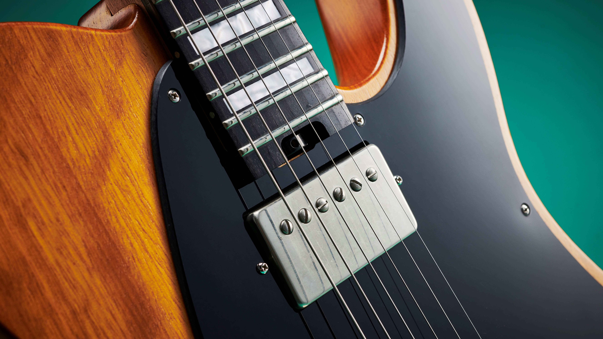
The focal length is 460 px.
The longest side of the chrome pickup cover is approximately 6.4 cm.
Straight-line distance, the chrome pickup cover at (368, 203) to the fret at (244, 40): 9.2 cm.
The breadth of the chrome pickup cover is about 4.4 cm.
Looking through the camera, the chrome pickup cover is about 20.6 cm away.
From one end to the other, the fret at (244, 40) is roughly 5.2 cm.
